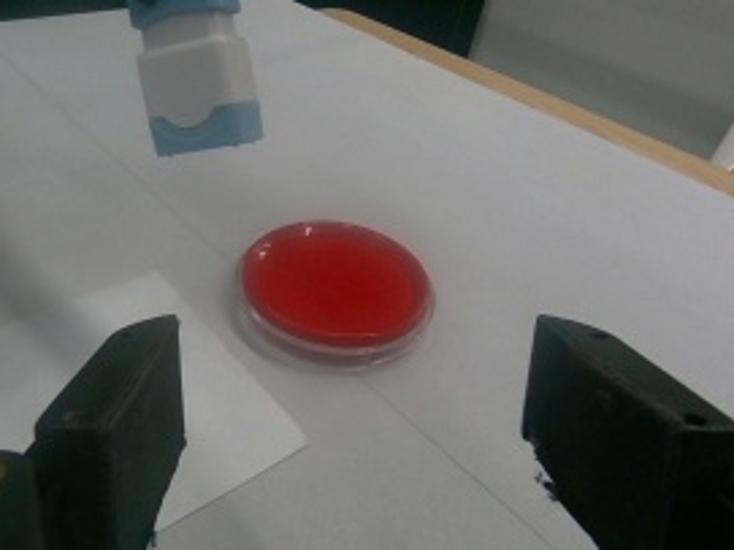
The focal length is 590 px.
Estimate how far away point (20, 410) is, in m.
0.189
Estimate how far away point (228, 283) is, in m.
0.248
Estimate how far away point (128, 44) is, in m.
0.440
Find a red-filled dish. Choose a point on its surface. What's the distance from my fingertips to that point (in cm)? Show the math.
Where the fingertips would meet: pixel (348, 358), depth ≈ 11.2 cm
Red-filled dish: pixel (334, 288), depth ≈ 23.3 cm
Ahead = object depth - fingertip depth = 23.3 - 11.2 = 12.1 cm
Right of the fingertips ≈ 0.4 cm
Down from the fingertips ≈ -2.1 cm
Straight-line distance = √(ahead² + right² + down²) = √(12.1² + 0.4² + (-2.1)²) = 12.3 cm
